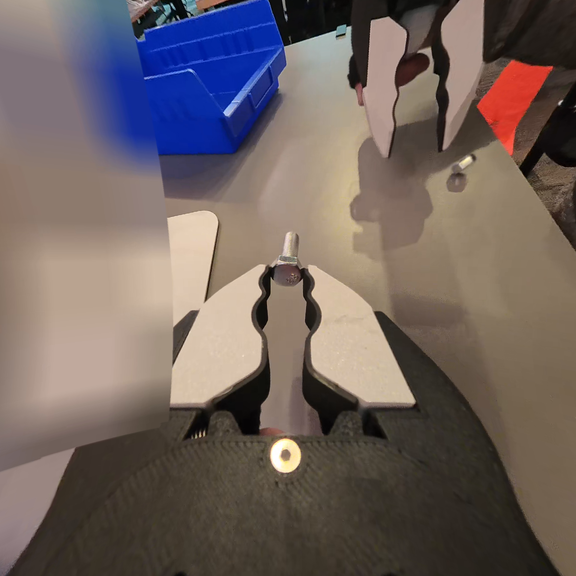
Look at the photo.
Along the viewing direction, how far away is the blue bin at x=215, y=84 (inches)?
18 in.
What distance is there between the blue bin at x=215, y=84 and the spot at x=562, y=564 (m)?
0.66 m.
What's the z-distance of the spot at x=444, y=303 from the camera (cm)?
18 cm.
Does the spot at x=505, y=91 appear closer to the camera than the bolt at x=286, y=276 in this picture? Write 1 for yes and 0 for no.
0
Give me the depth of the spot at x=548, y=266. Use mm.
172 mm.
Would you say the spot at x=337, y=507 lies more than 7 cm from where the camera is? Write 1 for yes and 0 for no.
0
